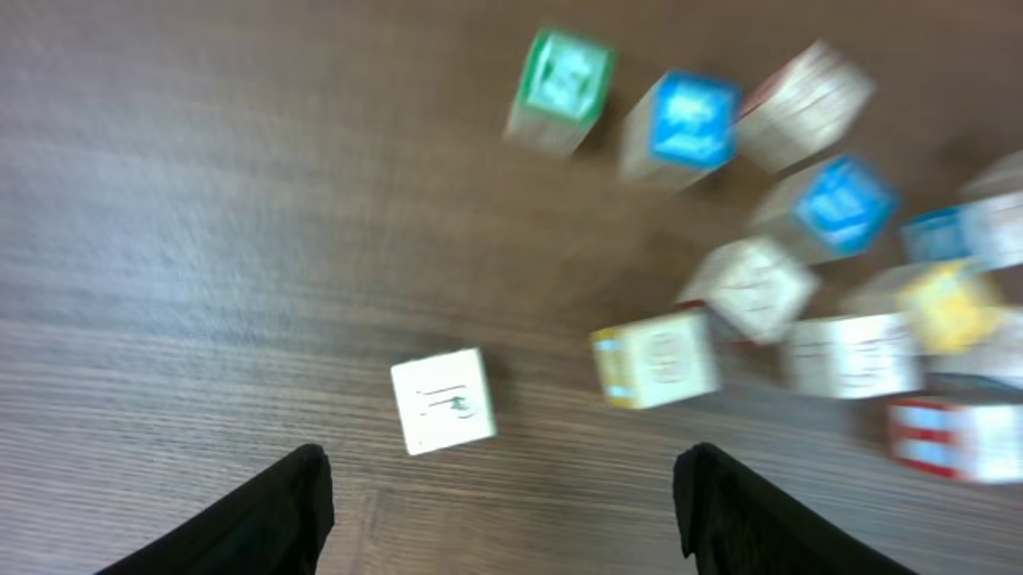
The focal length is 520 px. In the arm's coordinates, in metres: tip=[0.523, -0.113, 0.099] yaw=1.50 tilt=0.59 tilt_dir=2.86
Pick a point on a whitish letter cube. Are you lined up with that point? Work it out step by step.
Whitish letter cube: at (445, 414)
Spot straight below the gripper: (478, 419)
Offset right in the picture: about -0.011 m
Offset up in the picture: about 0.001 m
Picture right, in the arm's axes = (cos(yaw), sin(yaw)) = (cos(1.50), sin(1.50)) = (0.071, 0.997)
Picture up, in the arm's axes = (-sin(yaw), cos(yaw)) = (-0.997, 0.071)
Move = offset right * picture right + offset up * picture up = -0.011 * (0.071, 0.997) + 0.001 * (-0.997, 0.071) = (-0.002, -0.011) m
New position = tip + move = (0.523, -0.113) + (-0.002, -0.011) = (0.521, -0.124) m
Length of the move = sqrt((-0.002)^2 + (-0.011)^2) = 0.011 m
Lined up (within 0.02 m)? 0.011 < 0.02, so yes
